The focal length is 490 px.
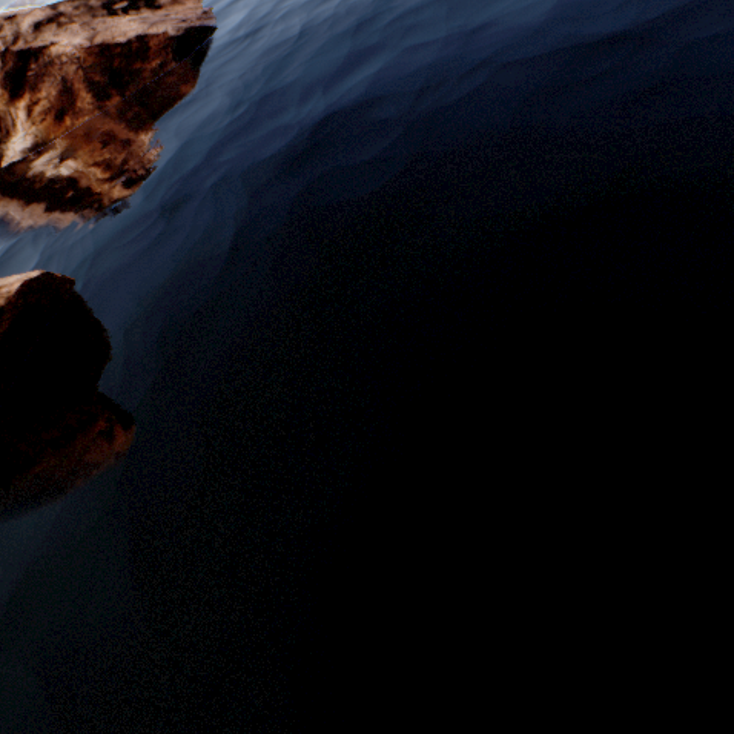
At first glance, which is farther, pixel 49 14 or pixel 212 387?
pixel 49 14

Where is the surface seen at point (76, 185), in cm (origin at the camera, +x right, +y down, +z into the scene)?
(-1821, -1144, 2951)

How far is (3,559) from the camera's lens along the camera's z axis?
13614 mm

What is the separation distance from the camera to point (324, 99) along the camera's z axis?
2205cm

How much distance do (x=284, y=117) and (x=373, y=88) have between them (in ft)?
15.5

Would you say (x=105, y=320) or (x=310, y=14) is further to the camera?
(x=310, y=14)

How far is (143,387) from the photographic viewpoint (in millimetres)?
15354

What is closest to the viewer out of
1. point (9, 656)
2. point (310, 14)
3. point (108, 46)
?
point (9, 656)

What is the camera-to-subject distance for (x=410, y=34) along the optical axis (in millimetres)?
22384

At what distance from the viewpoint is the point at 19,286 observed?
17.9 metres

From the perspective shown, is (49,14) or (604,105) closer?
(604,105)

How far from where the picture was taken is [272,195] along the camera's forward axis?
18.9m

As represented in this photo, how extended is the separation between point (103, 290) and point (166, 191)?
252 inches

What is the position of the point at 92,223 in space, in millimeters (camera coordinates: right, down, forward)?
(-14269, -7523, 24727)

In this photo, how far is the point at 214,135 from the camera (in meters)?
25.0

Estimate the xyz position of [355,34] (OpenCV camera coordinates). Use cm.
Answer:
(-65, -1810, 2520)

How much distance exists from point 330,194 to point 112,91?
102ft

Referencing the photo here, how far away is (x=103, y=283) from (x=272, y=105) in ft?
40.5

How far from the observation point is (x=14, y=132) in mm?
38427

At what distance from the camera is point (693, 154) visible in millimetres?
11806

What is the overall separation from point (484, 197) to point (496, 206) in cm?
64

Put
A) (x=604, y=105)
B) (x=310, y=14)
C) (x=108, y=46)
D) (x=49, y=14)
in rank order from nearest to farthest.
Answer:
1. (x=604, y=105)
2. (x=310, y=14)
3. (x=108, y=46)
4. (x=49, y=14)

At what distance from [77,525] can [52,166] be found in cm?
3174
